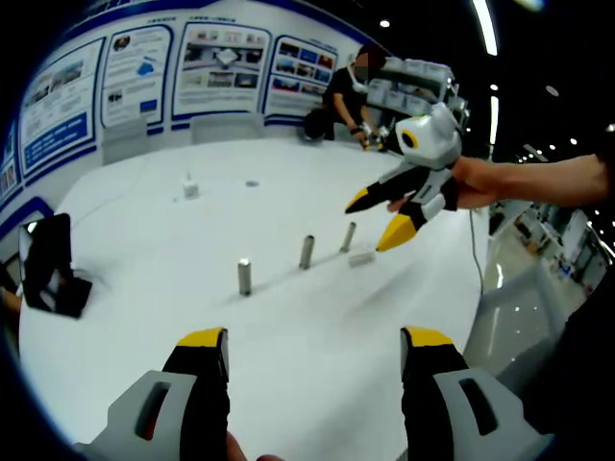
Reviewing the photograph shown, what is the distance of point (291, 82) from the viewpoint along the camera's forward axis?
1.886 meters

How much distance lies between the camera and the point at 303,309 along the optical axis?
0.824 feet

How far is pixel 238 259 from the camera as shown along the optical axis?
299 mm

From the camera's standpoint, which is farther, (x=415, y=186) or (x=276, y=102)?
(x=276, y=102)

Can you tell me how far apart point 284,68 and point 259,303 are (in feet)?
8.093

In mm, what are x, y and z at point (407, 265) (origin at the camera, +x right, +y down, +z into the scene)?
(189, 59, 364)

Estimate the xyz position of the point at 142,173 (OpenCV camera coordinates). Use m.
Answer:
(-0.571, -0.211, 0.493)

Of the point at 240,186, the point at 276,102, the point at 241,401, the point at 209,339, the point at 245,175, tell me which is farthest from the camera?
the point at 276,102

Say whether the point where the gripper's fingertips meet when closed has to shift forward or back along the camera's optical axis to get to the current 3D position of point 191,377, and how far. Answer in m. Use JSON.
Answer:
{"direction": "back", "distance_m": 0.064}

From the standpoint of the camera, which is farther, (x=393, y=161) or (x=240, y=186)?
(x=393, y=161)

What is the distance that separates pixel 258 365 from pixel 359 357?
0.381 ft

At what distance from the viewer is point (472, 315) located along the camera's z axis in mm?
271

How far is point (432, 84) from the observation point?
157.9 centimetres

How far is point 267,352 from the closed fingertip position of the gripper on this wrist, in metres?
0.117

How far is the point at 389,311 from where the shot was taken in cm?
26.8

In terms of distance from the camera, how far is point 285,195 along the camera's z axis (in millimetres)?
499

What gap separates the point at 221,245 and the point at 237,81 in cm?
208.6

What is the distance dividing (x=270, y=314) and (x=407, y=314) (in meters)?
0.200

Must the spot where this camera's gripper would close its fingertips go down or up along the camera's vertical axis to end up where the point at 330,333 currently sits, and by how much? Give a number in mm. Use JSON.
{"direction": "down", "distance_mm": 62}

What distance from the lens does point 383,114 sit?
10.225 feet

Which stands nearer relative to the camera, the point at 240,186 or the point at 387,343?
the point at 387,343

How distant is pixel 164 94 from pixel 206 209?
1820 mm

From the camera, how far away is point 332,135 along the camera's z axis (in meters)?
1.410

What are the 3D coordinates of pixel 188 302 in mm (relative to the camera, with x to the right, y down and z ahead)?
(-157, 86, 219)

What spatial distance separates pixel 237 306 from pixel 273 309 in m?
0.045

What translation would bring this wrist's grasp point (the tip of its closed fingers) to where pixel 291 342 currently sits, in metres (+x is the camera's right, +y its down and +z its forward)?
(-0.026, 0.064, 0.096)

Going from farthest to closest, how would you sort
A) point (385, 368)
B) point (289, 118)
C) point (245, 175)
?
1. point (289, 118)
2. point (245, 175)
3. point (385, 368)
